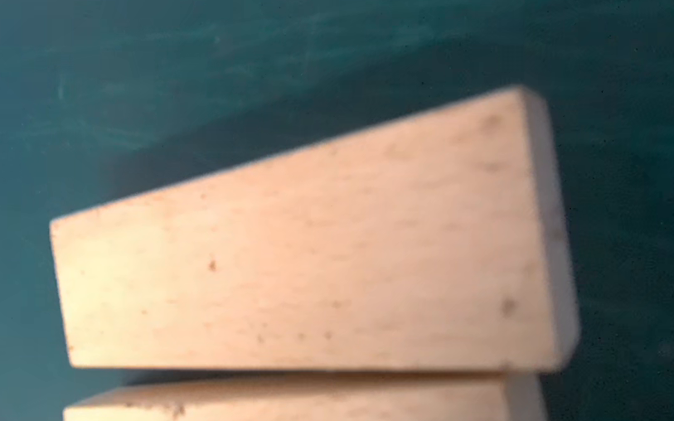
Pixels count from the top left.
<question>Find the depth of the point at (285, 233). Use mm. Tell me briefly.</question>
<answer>Roughly 67 millimetres from the viewpoint.</answer>
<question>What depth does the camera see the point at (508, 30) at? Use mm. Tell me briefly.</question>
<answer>71 millimetres.</answer>
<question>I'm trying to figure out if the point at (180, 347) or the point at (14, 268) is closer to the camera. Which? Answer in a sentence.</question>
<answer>The point at (180, 347) is closer.</answer>
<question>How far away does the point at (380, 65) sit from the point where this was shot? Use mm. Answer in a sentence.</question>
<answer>It's 78 millimetres away.</answer>
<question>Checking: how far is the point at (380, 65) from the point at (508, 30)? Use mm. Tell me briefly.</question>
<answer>Around 15 millimetres.</answer>
